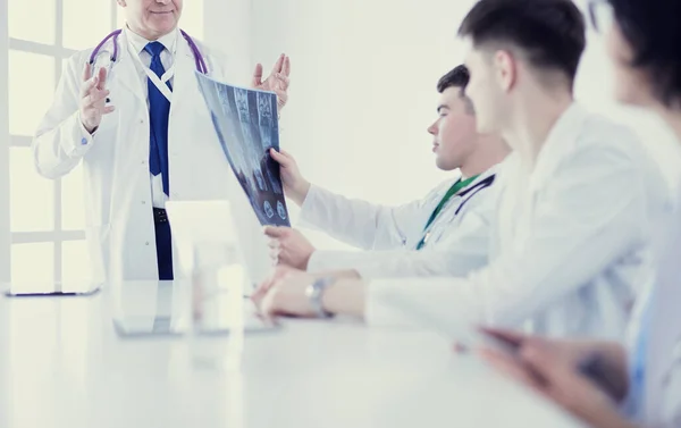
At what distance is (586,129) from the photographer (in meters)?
1.12

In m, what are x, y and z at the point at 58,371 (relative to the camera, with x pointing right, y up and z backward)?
(-0.33, -0.18, -1.01)

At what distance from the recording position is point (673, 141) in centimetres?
75

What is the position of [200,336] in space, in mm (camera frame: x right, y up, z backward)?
(-173, -152, -1070)

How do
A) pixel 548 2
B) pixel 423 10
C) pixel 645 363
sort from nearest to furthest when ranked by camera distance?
pixel 645 363 → pixel 548 2 → pixel 423 10

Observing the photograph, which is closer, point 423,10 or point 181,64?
point 181,64

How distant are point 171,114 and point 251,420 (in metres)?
1.98

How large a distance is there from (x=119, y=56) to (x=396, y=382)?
81.4 inches

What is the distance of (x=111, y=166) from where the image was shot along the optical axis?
2.63 metres

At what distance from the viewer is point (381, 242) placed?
2.39 meters

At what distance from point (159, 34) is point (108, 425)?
83.8 inches

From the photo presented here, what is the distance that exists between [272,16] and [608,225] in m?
4.19

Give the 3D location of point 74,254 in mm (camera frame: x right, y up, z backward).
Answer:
(-1193, -183, -3879)

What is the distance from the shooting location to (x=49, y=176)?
2.69 metres

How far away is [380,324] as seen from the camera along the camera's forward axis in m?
1.27

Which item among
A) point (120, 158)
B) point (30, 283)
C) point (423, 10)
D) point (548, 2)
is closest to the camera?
point (548, 2)

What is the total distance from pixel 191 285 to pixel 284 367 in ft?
0.57

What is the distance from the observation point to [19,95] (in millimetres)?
3568

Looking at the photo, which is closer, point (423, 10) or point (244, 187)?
point (244, 187)

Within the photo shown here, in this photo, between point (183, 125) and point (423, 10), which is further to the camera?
point (423, 10)

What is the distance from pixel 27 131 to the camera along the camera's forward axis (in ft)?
11.8

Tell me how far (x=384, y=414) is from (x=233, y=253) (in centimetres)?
40

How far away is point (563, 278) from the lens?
1.06m
